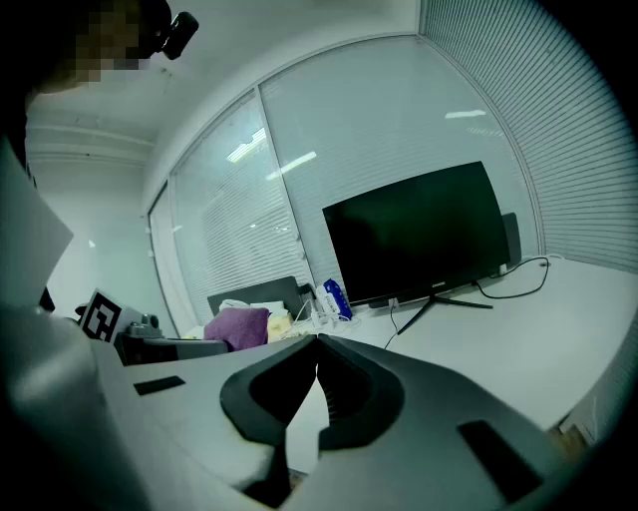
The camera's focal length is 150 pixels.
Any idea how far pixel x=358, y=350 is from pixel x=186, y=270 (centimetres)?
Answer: about 157.1 cm
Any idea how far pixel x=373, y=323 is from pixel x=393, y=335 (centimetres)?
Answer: about 11.6 cm
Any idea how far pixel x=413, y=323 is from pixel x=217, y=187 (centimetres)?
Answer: about 130.6 cm
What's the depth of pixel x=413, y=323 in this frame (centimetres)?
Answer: about 43.2 cm
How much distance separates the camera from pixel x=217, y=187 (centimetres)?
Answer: about 87.5 cm
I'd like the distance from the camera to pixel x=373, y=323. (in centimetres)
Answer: about 53.1 cm
